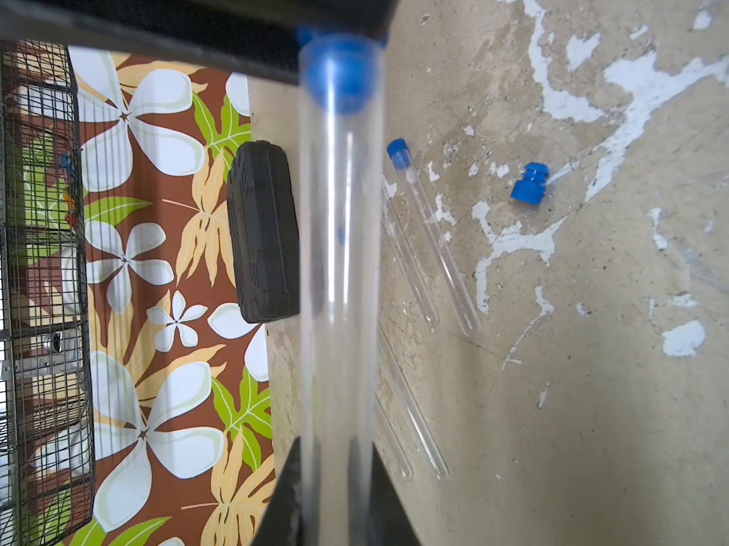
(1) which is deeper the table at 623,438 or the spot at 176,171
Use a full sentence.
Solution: In terms of distance to the camera, between the table at 623,438 and the spot at 176,171 the larger belongs to the spot at 176,171.
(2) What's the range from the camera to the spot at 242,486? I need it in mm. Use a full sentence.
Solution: The camera is separated from the spot at 242,486 by 597 mm.
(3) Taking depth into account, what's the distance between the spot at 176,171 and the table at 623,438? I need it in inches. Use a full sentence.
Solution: distance from the spot at 176,171 to the table at 623,438 is roughly 26.0 in
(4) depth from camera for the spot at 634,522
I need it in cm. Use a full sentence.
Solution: The spot at 634,522 appears at a camera distance of 17.7 cm.
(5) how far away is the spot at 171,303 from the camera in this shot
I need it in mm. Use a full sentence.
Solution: Seen from the camera, the spot at 171,303 lies at a depth of 546 mm.
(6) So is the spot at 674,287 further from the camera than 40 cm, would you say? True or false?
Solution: False
